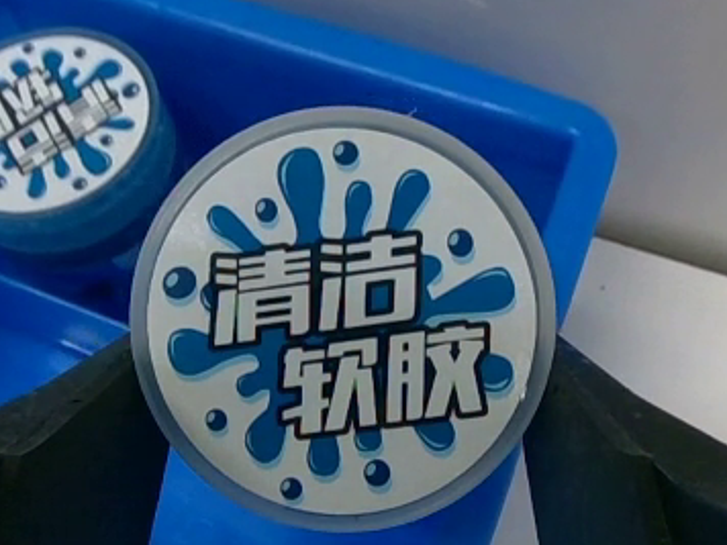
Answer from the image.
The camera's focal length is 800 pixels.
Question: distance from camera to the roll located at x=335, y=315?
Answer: 11.2 centimetres.

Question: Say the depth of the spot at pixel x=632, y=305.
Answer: 26.7 centimetres.

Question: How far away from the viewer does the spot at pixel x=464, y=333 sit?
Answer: 11.2 centimetres.

